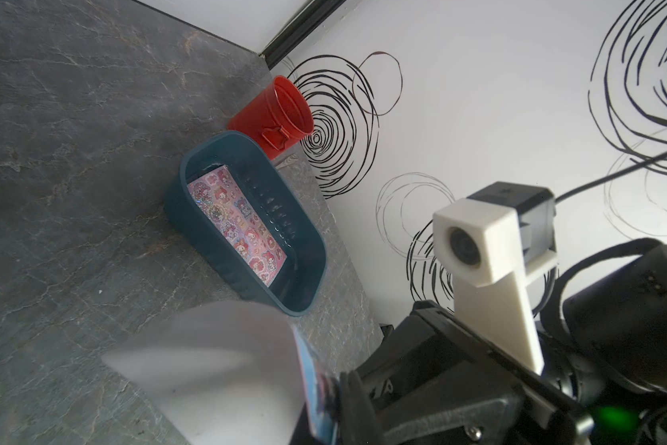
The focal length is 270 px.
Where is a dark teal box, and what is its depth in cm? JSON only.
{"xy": [204, 246], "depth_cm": 32.2}
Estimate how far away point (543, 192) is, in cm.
11.7
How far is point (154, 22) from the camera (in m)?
0.401
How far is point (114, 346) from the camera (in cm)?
24.3
